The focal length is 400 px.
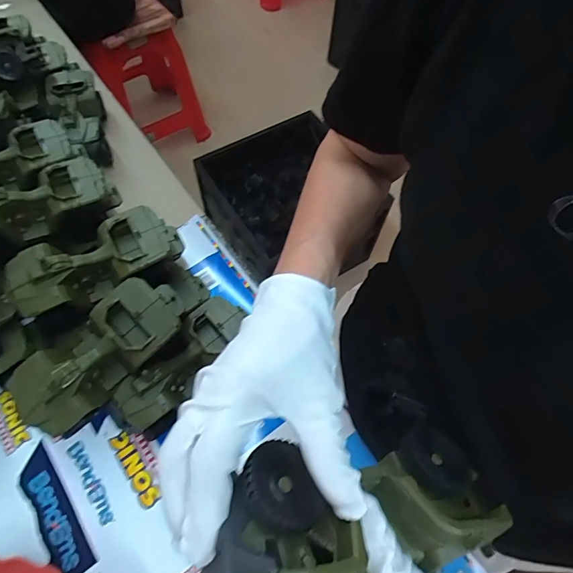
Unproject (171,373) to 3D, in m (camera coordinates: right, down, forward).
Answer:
(-0.130, 0.098, 0.452)

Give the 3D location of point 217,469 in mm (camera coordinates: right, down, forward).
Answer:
(-34, 89, 196)

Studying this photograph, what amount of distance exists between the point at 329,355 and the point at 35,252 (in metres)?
0.370

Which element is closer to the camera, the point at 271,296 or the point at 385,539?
the point at 385,539

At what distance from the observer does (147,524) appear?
438 millimetres

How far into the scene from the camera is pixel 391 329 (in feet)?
1.093

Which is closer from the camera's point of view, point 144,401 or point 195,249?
point 144,401

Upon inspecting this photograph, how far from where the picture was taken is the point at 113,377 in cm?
44.2

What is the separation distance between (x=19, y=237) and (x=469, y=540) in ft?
1.716

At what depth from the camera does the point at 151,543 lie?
43.0cm

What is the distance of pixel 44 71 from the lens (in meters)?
0.675

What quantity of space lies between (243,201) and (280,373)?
108.6 cm

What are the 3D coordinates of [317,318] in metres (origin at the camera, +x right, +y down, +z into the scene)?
(0.019, 0.019, 0.244)

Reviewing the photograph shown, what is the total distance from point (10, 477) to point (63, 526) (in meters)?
0.086

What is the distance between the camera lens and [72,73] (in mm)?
660

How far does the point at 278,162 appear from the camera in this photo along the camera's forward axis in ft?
4.215

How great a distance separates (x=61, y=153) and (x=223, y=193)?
73.1 centimetres

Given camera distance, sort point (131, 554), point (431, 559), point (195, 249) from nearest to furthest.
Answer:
point (431, 559) < point (131, 554) < point (195, 249)

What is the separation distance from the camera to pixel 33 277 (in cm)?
41.4

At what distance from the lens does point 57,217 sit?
0.475 metres

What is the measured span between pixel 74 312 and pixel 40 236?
0.123 meters

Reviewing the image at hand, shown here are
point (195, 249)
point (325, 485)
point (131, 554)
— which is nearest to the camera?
point (325, 485)

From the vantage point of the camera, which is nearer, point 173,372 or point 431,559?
point 431,559
